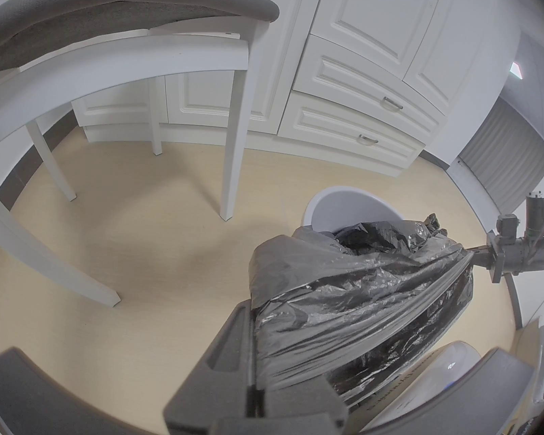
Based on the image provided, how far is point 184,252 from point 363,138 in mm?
795

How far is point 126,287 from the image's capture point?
28.2cm

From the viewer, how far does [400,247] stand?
0.735 feet

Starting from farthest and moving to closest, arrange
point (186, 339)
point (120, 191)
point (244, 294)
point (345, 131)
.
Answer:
point (345, 131) > point (120, 191) > point (244, 294) > point (186, 339)

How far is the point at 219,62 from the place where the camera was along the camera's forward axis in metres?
0.148

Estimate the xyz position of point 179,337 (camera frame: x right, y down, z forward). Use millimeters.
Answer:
(-172, 234, 268)

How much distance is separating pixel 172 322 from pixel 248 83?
43.3 centimetres

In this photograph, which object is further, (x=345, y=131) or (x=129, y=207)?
(x=345, y=131)

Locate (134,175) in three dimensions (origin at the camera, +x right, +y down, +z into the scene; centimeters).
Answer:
(-43.4, -13.5, 45.0)

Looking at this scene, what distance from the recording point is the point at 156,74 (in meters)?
0.106

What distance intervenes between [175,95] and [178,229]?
43.2cm

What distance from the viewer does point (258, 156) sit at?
0.664 metres

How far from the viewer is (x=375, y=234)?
252 millimetres

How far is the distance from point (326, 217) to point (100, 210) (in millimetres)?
560

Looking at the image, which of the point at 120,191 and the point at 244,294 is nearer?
the point at 244,294

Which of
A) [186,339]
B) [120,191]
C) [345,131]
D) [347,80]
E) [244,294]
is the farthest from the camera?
[345,131]

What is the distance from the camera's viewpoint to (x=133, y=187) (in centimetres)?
42.3

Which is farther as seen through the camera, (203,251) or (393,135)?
(393,135)

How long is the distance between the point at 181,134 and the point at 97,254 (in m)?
0.497

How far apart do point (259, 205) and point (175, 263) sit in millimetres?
279

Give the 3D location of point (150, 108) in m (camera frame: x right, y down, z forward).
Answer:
(-0.351, -0.325, 0.389)

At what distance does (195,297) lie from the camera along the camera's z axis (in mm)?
324

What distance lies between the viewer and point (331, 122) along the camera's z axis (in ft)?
1.989
